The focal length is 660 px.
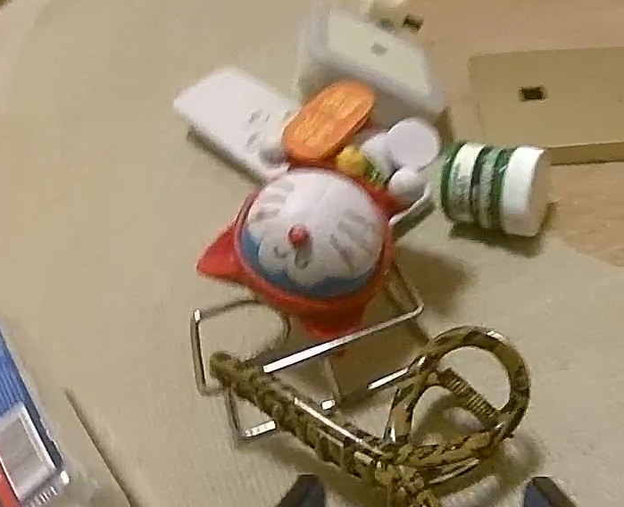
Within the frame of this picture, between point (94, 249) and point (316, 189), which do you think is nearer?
point (316, 189)

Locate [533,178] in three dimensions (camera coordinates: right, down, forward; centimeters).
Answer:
(7.2, -2.6, 21.1)

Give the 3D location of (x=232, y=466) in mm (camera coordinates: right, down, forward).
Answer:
(-25, 62, 191)

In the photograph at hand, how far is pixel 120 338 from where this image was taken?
0.241 meters

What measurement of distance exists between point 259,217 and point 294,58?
21.5 centimetres

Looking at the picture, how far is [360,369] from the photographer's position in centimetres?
20.6

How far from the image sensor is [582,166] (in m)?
0.251

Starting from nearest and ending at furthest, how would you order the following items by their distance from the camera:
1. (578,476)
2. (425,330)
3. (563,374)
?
(578,476) < (563,374) < (425,330)

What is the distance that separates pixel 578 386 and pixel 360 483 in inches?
2.77

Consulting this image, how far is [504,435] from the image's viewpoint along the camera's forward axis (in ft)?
0.506

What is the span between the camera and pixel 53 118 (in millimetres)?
398

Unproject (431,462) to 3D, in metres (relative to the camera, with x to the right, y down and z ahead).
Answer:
(0.028, 0.051, 0.155)

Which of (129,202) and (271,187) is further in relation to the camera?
(129,202)

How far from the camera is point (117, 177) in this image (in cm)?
32.3

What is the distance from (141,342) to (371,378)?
0.088m

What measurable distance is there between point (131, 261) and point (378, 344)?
0.385 feet

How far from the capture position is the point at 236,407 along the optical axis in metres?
0.207

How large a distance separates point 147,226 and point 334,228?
13.7 cm

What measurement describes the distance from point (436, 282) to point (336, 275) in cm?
6.0

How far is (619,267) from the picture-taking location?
21.1 centimetres

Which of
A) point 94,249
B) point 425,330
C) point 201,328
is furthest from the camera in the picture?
point 94,249

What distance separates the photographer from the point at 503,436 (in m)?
0.154

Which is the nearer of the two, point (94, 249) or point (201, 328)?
point (201, 328)
